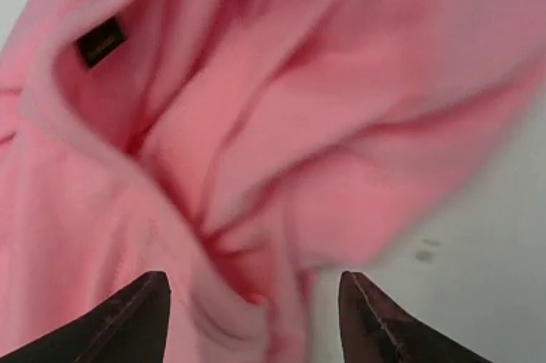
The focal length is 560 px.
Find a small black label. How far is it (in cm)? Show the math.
Position in the image: (105, 37)
Opposite edges: (81, 55), (120, 29)
Size in pixels = √((120 - 81)² + (55 - 29)²) = 47 px
True size ≈ 1.4 cm
Distance from the camera = focal length · true size / size in pixels = 560 · 1.4 / 47 = 16.7 cm
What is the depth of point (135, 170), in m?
0.163
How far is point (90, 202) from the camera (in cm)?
17.7
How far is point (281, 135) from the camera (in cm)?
15.6
